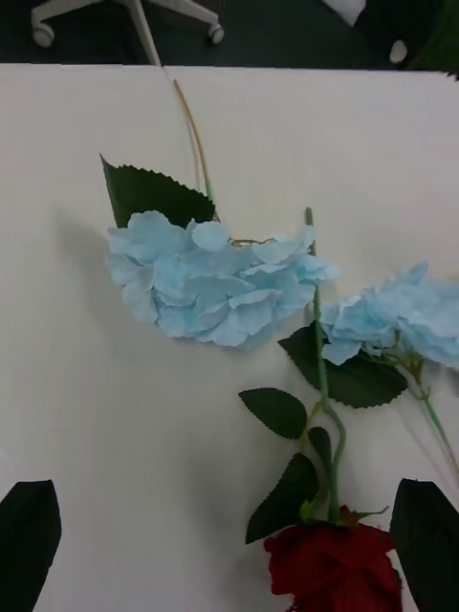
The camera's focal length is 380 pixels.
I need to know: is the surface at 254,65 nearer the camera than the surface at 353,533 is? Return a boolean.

False

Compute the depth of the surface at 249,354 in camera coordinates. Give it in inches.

Approx. 12.3 inches.

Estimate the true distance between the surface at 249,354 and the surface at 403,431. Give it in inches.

Approx. 6.3 inches.

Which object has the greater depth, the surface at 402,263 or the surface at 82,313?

The surface at 402,263.

